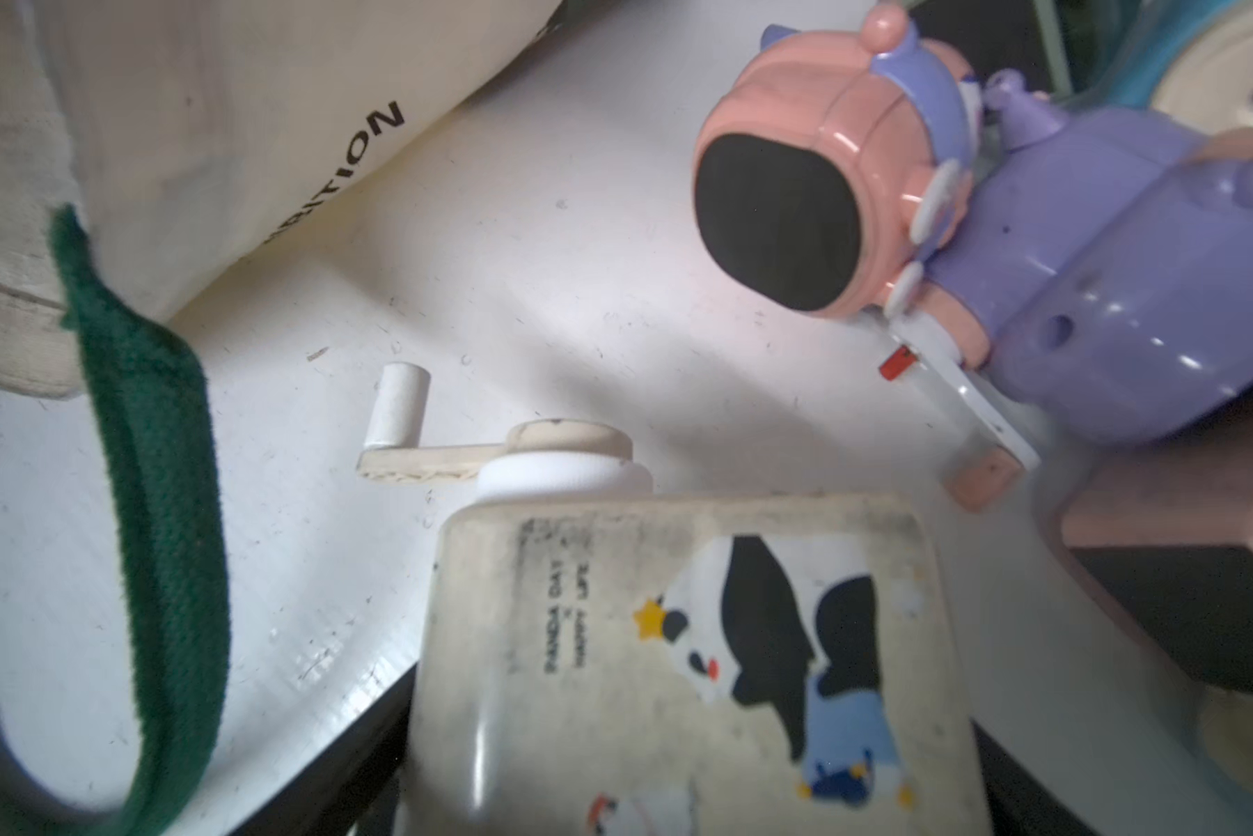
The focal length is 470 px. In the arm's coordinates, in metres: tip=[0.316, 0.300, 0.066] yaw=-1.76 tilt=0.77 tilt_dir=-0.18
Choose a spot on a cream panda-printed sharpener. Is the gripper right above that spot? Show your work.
Cream panda-printed sharpener: at (687, 653)
Where the gripper would land: (667, 681)
Gap right in the image: about 0.003 m
Gap up in the image: about 0.011 m
Image right, in the arm's axes = (cos(yaw), sin(yaw)) = (cos(-1.76), sin(-1.76)) = (-0.188, -0.982)
Image up, in the arm's axes = (-sin(yaw), cos(yaw)) = (0.982, -0.188)
Move = gap right * image right + gap up * image up = 0.003 * (-0.188, -0.982) + 0.011 * (0.982, -0.188) = (0.010, -0.005) m
Target = tip + move = (0.316, 0.300) + (0.010, -0.005) = (0.326, 0.295) m
Length of the move = sqrt(0.010^2 + (-0.005)^2) = 0.011 m
Lined up (within 0.02 m)? 0.011 < 0.02, so yes
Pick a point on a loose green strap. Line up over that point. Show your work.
Loose green strap: at (158, 506)
Where the gripper would land: (667, 681)
Gap right in the image: about -0.113 m
Gap up in the image: about 0.032 m
Image right, in the arm's axes = (cos(yaw), sin(yaw)) = (cos(-1.76), sin(-1.76)) = (-0.188, -0.982)
Image up, in the arm's axes = (-sin(yaw), cos(yaw)) = (0.982, -0.188)
Move = gap right * image right + gap up * image up = -0.113 * (-0.188, -0.982) + 0.032 * (0.982, -0.188) = (0.053, 0.105) m
Target = tip + move = (0.316, 0.300) + (0.053, 0.105) = (0.369, 0.405) m
Length of the move = sqrt(0.053^2 + 0.105^2) = 0.118 m
Already lined up (within 0.02 m)? 0.118 >= 0.02, so no
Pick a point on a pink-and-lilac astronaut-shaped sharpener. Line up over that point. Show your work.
Pink-and-lilac astronaut-shaped sharpener: at (1049, 276)
Where the gripper would land: (667, 681)
Gap right in the image: about 0.098 m
Gap up in the image: about 0.088 m
Image right, in the arm's axes = (cos(yaw), sin(yaw)) = (cos(-1.76), sin(-1.76)) = (-0.188, -0.982)
Image up, in the arm's axes = (-sin(yaw), cos(yaw)) = (0.982, -0.188)
Move = gap right * image right + gap up * image up = 0.098 * (-0.188, -0.982) + 0.088 * (0.982, -0.188) = (0.068, -0.113) m
Target = tip + move = (0.316, 0.300) + (0.068, -0.113) = (0.384, 0.187) m
Length of the move = sqrt(0.068^2 + (-0.113)^2) = 0.132 m
Already lined up (within 0.02 m)? 0.132 >= 0.02, so no
